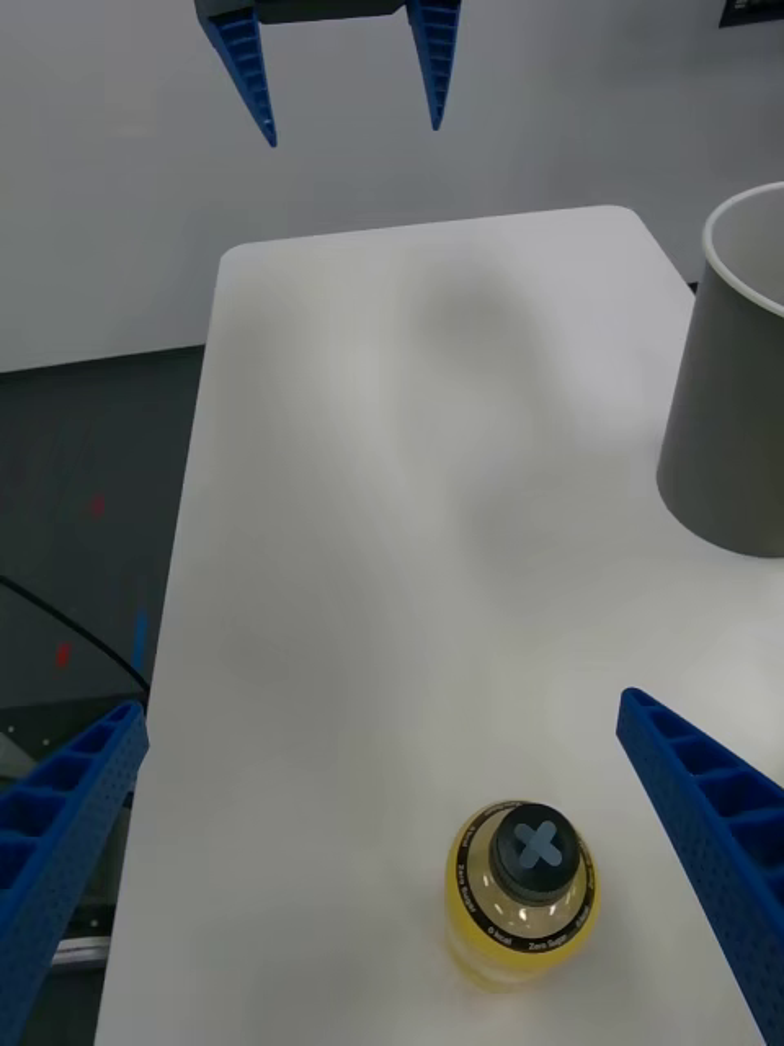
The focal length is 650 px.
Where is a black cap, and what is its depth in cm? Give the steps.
Position in the image: (531, 852)
Endpoints: (514, 896), (556, 811)
Size in the image = sqrt((556 - 514)^2 + (896 - 811)^2) = 95 px
Physical size: about 3.3 cm
Distance from the camera = focal length * physical size / size in the image = 650 * 3.3 / 95 = 22.6 cm
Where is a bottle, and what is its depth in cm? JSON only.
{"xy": [515, 891], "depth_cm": 22.4}
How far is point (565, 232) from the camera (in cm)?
90.6
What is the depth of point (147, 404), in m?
1.94
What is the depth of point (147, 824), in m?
0.43
